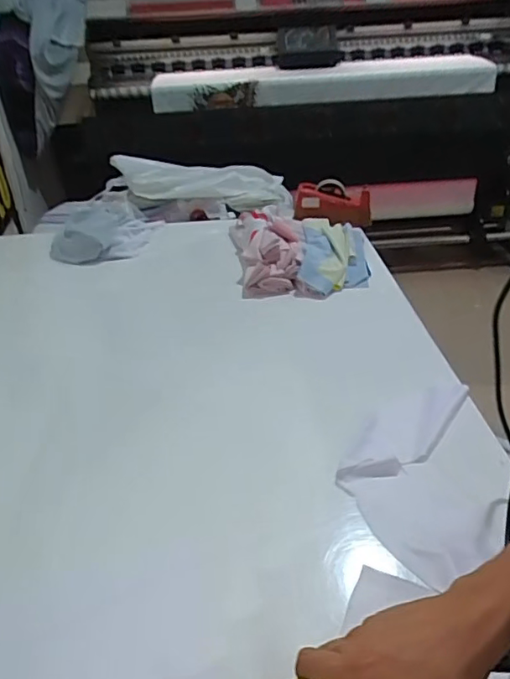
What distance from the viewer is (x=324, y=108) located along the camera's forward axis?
2.480m

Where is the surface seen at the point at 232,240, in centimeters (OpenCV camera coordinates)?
(-5.6, -24.8, 133.8)

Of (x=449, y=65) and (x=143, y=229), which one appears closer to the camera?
(x=143, y=229)

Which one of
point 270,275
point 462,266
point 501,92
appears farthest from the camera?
point 462,266

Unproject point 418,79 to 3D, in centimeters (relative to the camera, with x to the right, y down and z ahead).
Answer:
(66.9, -106.7, 219.6)

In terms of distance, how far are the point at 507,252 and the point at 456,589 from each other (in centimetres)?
255.0

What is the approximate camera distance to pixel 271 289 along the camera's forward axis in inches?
43.41

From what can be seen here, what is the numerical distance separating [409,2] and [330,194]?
1339 mm

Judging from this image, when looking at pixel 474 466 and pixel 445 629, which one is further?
pixel 474 466

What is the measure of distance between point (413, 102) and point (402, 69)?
141 mm

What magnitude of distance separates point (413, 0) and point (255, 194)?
1272 millimetres

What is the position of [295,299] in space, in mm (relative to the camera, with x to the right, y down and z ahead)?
(84, -82, 1105)

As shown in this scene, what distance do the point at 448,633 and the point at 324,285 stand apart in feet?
2.507

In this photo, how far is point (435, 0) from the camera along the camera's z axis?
2129 mm

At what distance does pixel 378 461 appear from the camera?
68.5cm

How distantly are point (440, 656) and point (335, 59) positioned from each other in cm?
241.2

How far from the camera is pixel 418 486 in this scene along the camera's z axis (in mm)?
665

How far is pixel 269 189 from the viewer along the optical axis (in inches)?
61.82

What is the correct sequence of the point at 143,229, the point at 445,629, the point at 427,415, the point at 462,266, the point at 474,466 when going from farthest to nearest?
the point at 462,266, the point at 143,229, the point at 427,415, the point at 474,466, the point at 445,629

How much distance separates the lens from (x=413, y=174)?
7.813 ft

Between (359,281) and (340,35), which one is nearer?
(359,281)

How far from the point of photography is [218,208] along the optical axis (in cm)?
152.7

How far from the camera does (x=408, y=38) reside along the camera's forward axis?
2.247m
